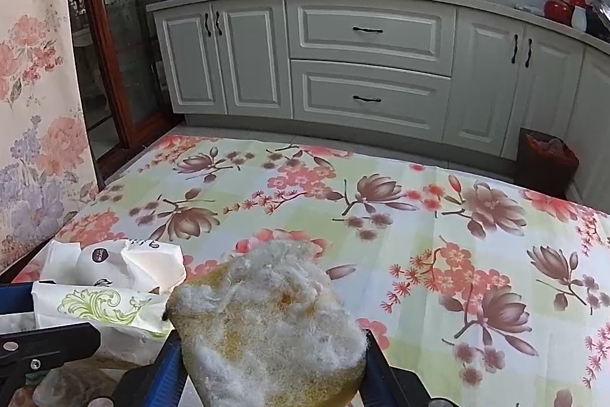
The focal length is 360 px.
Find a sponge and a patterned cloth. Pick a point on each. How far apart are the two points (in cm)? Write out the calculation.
Sponge: pixel (272, 350), depth: about 10.3 cm
Patterned cloth: pixel (526, 303), depth: about 23.0 cm
Offset in the image plane: about 20.5 cm
Depth offset = 23.0 - 10.3 = 12.7 cm
Straight-line distance = sqrt(offset in the image plane^2 + depth offset^2) = sqrt(20.5^2 + 12.7^2) = 24.1 cm
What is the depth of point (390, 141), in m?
1.583
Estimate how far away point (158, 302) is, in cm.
20.8
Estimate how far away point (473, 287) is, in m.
0.249
